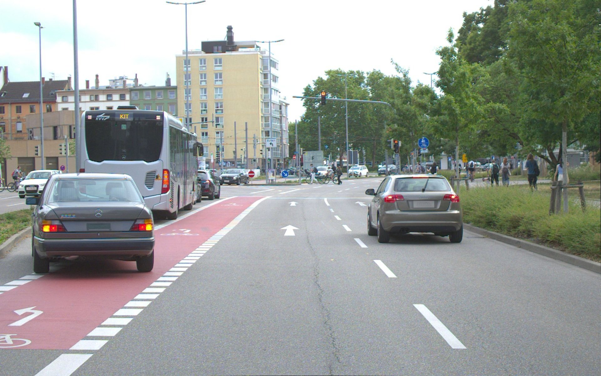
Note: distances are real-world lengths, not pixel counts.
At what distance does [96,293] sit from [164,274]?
239 centimetres

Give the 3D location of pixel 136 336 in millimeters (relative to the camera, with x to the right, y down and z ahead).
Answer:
(-1468, 1365, 9720)

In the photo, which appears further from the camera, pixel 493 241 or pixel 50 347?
pixel 493 241

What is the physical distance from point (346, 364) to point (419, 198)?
1327 centimetres

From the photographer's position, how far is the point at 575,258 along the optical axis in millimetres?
17334

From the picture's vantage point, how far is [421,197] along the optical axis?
21.5 metres

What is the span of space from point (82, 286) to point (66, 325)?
3.37 meters

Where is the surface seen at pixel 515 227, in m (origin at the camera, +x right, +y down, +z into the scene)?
(4.75, 0.94, 23.45)

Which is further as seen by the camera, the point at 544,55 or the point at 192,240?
the point at 192,240

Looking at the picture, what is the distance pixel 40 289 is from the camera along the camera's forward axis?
43.9 ft

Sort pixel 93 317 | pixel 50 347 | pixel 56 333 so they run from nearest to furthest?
pixel 50 347
pixel 56 333
pixel 93 317

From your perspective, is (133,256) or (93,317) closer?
(93,317)

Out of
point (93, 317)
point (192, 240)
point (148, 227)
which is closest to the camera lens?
point (93, 317)

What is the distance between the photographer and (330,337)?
9.71 m

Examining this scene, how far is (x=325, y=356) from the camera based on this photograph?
8.84 meters

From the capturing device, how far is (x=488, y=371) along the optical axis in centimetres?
810

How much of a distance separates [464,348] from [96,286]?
612 centimetres

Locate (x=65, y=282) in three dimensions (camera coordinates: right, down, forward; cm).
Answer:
(-311, 130, 1431)

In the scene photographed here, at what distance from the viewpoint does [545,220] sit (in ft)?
73.2

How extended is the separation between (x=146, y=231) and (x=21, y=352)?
5.47m

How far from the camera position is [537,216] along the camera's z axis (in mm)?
22016

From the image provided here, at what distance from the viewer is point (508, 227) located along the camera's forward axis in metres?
24.3

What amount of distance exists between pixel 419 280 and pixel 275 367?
671 cm
